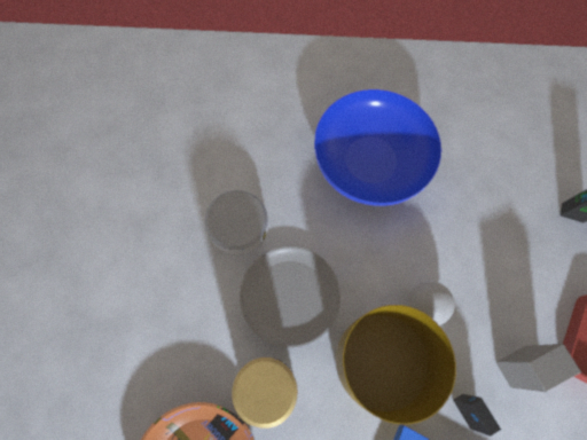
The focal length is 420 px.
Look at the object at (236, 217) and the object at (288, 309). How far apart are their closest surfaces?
1.4 cm.

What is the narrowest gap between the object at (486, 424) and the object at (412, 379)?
3.7 cm.

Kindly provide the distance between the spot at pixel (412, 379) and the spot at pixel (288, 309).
18.0 cm.

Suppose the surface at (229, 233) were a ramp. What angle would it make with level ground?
0 deg.

